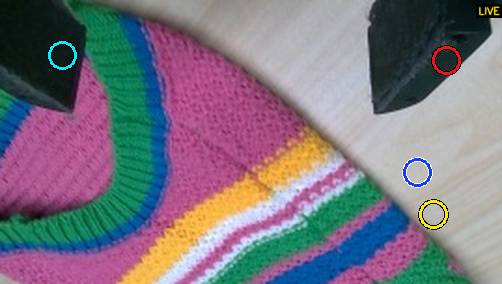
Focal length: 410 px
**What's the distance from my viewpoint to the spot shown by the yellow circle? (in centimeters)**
Approximately 17.6 centimetres.

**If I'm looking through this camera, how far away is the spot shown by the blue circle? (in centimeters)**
About 16.5 centimetres.

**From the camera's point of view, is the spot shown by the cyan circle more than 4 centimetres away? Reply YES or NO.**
YES.

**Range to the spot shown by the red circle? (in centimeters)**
Close to 7.0 centimetres.

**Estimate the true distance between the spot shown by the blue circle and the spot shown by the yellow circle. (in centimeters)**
About 2.4 centimetres, straight-line.

